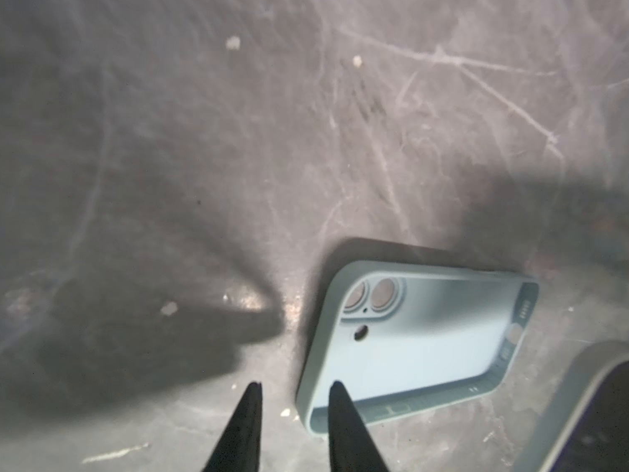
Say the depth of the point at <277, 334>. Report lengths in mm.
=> 108 mm from the camera.
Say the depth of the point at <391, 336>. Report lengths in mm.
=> 139 mm from the camera.
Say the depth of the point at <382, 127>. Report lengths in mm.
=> 103 mm from the camera.
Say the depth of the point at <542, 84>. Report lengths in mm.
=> 138 mm from the camera.
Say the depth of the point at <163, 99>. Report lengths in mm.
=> 70 mm from the camera.
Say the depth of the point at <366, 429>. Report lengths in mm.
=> 75 mm from the camera.
